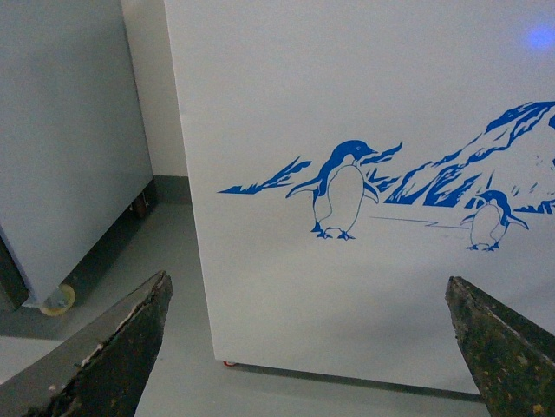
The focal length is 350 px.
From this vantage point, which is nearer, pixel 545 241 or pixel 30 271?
pixel 545 241

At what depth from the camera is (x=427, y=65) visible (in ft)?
1.041

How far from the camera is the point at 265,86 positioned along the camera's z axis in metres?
0.347

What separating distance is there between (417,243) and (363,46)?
23.0 centimetres

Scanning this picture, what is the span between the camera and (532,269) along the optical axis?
41.1 cm

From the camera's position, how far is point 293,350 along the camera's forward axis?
1.814 ft

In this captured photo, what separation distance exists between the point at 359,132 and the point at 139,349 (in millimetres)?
319

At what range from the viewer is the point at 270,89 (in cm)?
34.8

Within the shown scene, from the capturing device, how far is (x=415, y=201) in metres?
0.383

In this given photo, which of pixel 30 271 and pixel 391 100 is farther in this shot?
pixel 30 271

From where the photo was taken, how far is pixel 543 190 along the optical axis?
0.358m

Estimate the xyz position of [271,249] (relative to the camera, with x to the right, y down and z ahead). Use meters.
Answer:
(-0.007, 0.047, 0.450)

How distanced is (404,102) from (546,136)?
0.140m

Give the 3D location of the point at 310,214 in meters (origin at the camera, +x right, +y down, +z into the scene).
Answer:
(0.040, 0.001, 0.414)

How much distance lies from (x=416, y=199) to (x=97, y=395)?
1.217 ft

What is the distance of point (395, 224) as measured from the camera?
0.404 meters

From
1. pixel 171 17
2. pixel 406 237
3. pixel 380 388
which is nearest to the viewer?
pixel 171 17
